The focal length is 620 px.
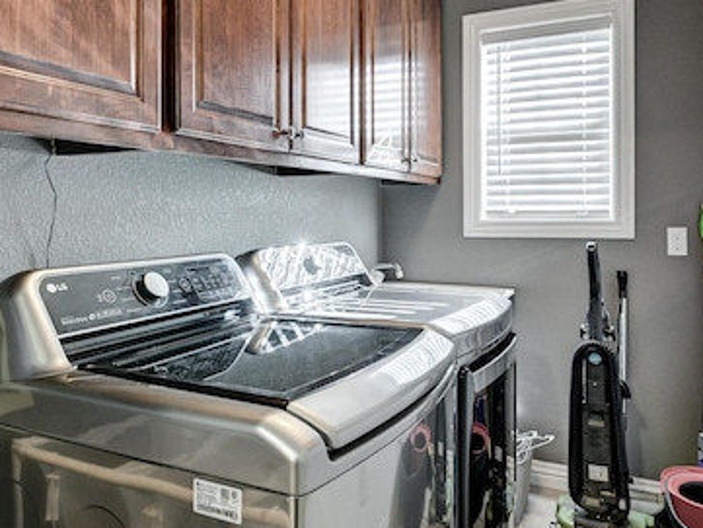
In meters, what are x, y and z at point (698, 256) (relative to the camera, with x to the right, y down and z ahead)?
(1.41, -0.04, 2.56)

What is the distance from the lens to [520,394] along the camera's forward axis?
2.93m

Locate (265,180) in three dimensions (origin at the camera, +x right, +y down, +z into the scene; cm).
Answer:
(-30, -30, 214)

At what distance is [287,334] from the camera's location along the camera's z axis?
1.43 m

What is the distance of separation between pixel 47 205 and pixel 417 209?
6.46 ft

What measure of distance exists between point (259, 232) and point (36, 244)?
0.86 m

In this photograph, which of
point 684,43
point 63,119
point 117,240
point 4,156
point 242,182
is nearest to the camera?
point 63,119

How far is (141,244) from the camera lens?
1.62 meters

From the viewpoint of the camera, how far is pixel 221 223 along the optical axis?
1.91m

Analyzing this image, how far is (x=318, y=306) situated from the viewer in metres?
1.84

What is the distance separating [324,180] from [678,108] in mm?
1497

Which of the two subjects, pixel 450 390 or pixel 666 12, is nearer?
pixel 450 390

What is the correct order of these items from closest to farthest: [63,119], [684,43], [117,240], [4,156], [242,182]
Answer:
1. [63,119]
2. [4,156]
3. [117,240]
4. [242,182]
5. [684,43]

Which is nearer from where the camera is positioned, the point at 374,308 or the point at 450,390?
the point at 450,390

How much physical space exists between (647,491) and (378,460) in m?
2.16

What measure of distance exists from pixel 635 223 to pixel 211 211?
182 centimetres

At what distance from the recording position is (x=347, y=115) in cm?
195

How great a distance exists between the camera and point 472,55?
9.40 ft

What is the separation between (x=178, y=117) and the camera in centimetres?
123

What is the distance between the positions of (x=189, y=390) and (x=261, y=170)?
127 centimetres

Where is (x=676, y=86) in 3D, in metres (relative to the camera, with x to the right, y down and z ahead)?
(1.35, -0.74, 2.54)

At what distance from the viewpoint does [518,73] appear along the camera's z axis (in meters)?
2.82

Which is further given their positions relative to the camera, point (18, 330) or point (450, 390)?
point (450, 390)
